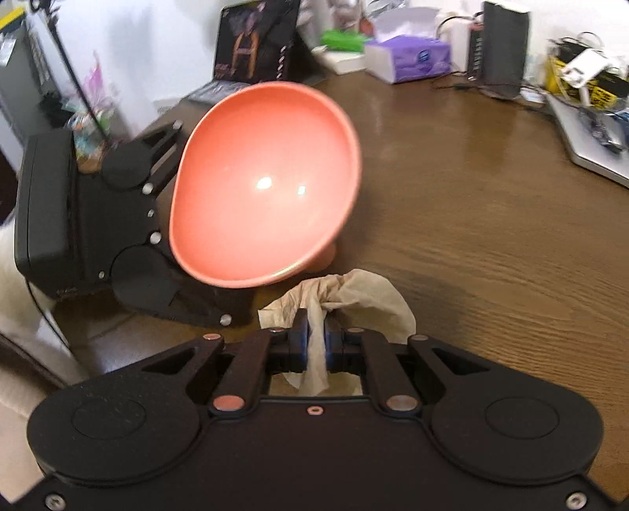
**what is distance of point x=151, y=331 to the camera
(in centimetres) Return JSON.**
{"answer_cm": 23.0}

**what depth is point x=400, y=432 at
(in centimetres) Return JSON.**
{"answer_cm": 4.7}

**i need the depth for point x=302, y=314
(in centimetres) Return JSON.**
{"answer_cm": 12.1}

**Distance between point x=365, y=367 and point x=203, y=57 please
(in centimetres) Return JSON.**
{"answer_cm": 117.5}

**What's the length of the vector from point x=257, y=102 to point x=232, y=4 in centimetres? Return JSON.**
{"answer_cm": 81.5}

